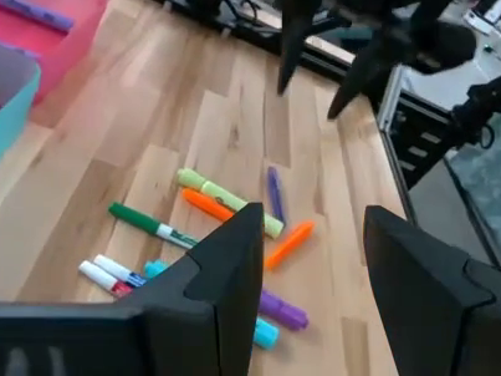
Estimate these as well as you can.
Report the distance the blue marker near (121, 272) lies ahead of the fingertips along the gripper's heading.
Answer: 169 millimeters
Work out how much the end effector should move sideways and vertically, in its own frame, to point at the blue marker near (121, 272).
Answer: 140 millimeters to the left / 139 millimeters down
